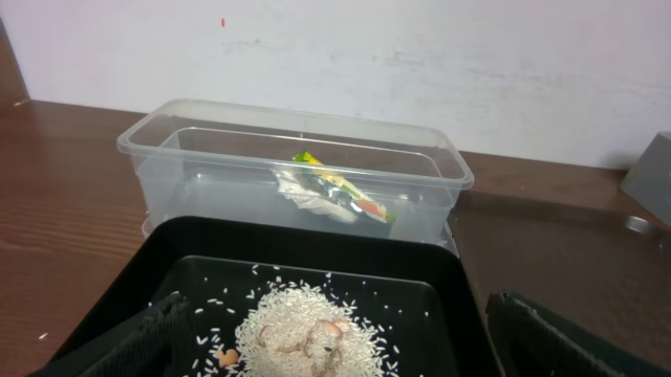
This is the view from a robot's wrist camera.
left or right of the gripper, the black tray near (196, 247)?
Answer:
Left.
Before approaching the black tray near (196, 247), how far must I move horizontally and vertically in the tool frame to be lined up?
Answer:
0.134 metres left and 0.119 metres down.
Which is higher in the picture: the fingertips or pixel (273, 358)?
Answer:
The fingertips.
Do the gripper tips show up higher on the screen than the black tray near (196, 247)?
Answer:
No.
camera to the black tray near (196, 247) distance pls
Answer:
Approx. 0.321 metres.
